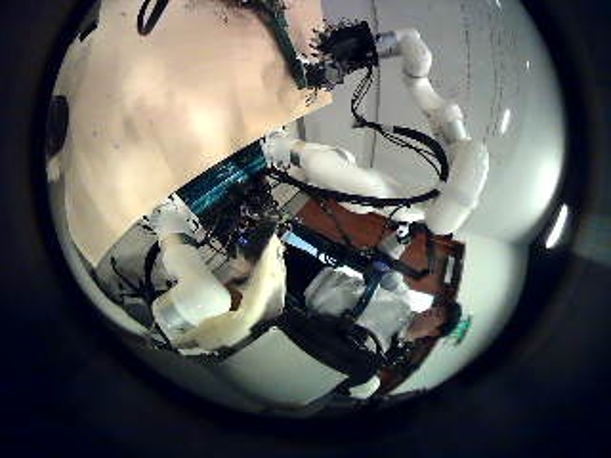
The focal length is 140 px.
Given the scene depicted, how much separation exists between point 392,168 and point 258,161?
114.4 cm

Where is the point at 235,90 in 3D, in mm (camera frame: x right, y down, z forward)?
(-197, -177, 352)

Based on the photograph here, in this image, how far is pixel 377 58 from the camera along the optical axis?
328mm

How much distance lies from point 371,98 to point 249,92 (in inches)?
36.99

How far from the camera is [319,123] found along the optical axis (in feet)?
4.681

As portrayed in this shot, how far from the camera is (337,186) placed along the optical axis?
0.300 m

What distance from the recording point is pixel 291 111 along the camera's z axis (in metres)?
0.539

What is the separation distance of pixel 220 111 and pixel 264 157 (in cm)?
25.3

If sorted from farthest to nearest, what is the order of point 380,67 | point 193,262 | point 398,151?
point 398,151 > point 380,67 > point 193,262

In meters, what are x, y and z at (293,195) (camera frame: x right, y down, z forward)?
(-0.192, 0.545, 1.884)

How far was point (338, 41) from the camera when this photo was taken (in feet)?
1.005

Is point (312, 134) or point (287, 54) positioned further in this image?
point (312, 134)

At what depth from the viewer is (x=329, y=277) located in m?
0.535

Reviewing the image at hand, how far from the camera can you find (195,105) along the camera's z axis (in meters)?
0.280

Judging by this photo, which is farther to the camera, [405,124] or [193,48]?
[405,124]

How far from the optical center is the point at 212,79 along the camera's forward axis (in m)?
0.293

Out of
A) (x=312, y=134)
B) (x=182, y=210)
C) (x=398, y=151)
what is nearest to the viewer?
(x=182, y=210)

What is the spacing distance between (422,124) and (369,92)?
464mm

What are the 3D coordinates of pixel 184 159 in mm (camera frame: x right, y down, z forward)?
(-303, 11, 286)

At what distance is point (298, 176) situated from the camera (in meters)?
1.868

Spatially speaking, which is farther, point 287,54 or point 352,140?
point 352,140

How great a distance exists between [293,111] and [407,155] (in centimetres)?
100.9

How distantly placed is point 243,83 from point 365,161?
123.0 centimetres
